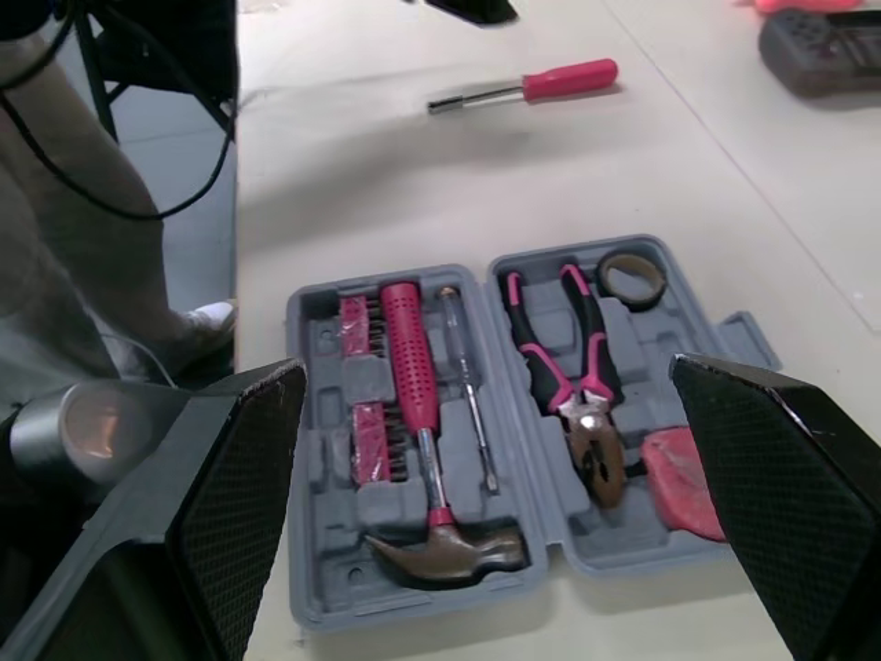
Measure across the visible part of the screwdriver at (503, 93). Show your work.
Physical size: about 16.8 cm
Endpoints: (429, 108), (616, 71)
Size in the image = sqrt((616 - 429)^2 + (108 - 71)^2) = 191 px
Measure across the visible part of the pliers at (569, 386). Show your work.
Physical size: about 5.0 cm
Endpoints: (532, 397), (617, 373)
Size in the image = sqrt((617 - 532)^2 + (397 - 373)^2) = 88 px
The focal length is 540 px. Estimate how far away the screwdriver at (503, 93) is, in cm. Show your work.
Distance from the camera = focal length * physical size / size in the image = 540 * 16.8 / 191 = 47.5 cm
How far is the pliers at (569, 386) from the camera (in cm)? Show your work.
Distance from the camera = focal length * physical size / size in the image = 540 * 5.0 / 88 = 30.7 cm
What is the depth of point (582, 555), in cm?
25.2
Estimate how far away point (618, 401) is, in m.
0.30
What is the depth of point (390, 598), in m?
0.24
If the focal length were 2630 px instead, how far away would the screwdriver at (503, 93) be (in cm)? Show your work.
Distance from the camera = focal length * physical size / size in the image = 2630 * 16.8 / 191 = 231.3 cm
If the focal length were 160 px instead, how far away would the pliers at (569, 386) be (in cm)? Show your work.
Distance from the camera = focal length * physical size / size in the image = 160 * 5.0 / 88 = 9.1 cm
